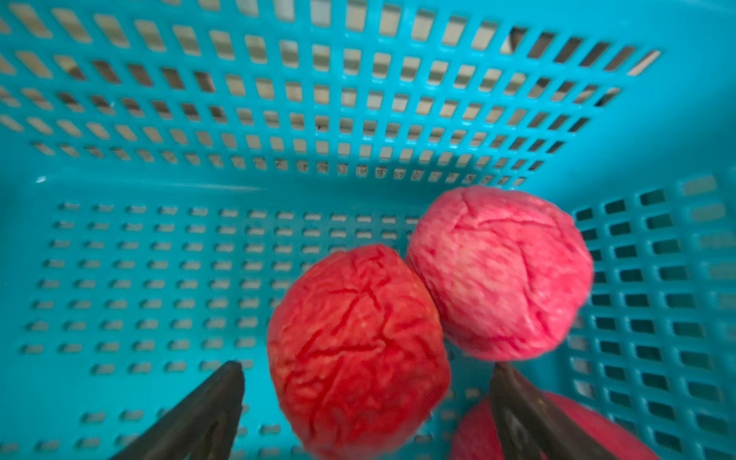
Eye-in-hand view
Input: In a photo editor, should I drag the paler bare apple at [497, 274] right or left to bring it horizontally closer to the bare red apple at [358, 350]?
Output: Left.
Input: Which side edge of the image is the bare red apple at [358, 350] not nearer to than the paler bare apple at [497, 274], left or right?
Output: Right.
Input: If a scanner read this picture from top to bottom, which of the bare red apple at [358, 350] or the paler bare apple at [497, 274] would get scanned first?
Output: The paler bare apple.
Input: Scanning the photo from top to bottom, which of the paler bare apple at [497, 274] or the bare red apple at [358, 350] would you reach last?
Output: The bare red apple.
